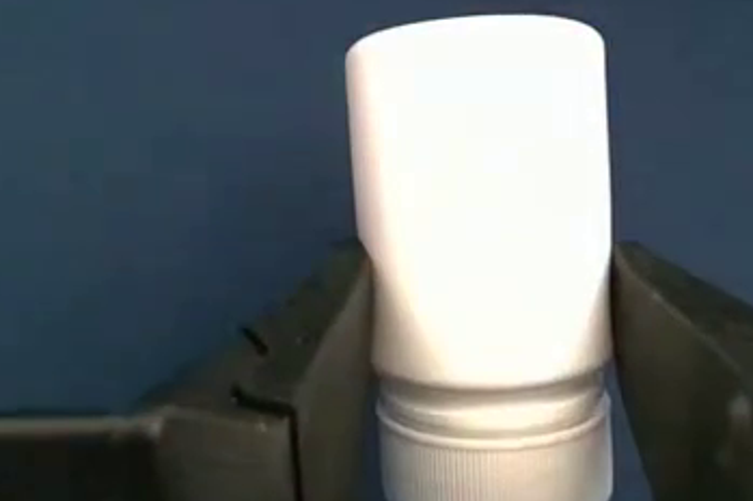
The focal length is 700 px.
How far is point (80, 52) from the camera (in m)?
0.176
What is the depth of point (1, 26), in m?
0.174
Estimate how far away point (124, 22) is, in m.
0.179
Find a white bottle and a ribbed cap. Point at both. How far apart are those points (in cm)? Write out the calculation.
White bottle: pixel (473, 89), depth ~ 9.2 cm
Ribbed cap: pixel (523, 484), depth ~ 9.1 cm
Gap across the image ~ 5.2 cm
Depth gap = 9.2 - 9.1 = 0.1 cm
Straight-line distance = sqrt(gap across the image**2 + depth gap**2) = sqrt(5.2**2 + 0.1**2) = 5.2 cm
